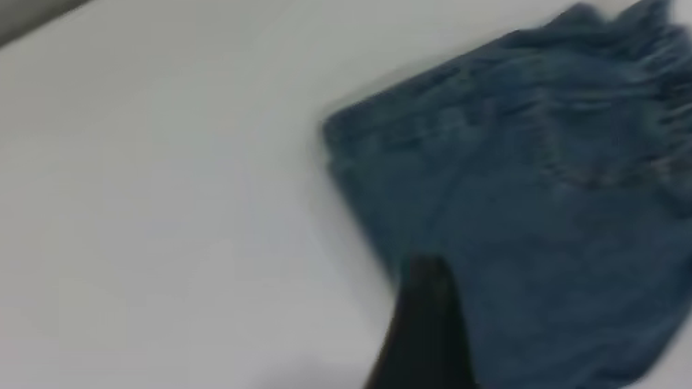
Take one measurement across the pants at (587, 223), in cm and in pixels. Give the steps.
True size ≈ 23.3 cm
Endpoints: (483, 45), (661, 350)
Size in pixels = √((661 - 483)² + (350 - 45)²) = 353 px
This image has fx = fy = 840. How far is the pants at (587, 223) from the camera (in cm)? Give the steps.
Distance from the camera = focal length · true size / size in pixels = 840 · 23.3 / 353 = 55.4 cm
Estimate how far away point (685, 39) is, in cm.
55.8
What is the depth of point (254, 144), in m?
0.620
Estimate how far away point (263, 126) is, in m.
0.623
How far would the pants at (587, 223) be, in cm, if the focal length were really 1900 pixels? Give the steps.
Distance from the camera = focal length · true size / size in pixels = 1900 · 23.3 / 353 = 125.4 cm
